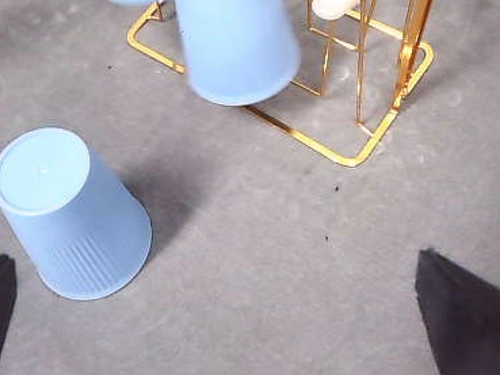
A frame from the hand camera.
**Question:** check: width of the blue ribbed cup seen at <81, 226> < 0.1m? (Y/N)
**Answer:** Y

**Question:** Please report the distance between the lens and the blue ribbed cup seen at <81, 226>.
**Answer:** ~34.8cm

